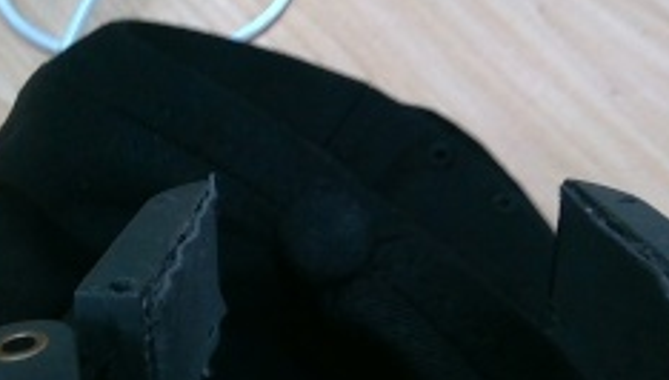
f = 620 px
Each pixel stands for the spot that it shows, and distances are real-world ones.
The distance from point <130, 107> to point <536, 121> is 17 cm.
Of point <581, 135> and point <130, 107>, the one sitting further away is point <581, 135>.
In this image, the depth of point <41, 164> is roughly 15 cm.
Point <536, 121> appears at a camera distance of 25 cm.
Point <581, 344> is at a depth of 10 cm.
The distance separating point <581, 344> and point <581, 135> is roughly 17 cm.
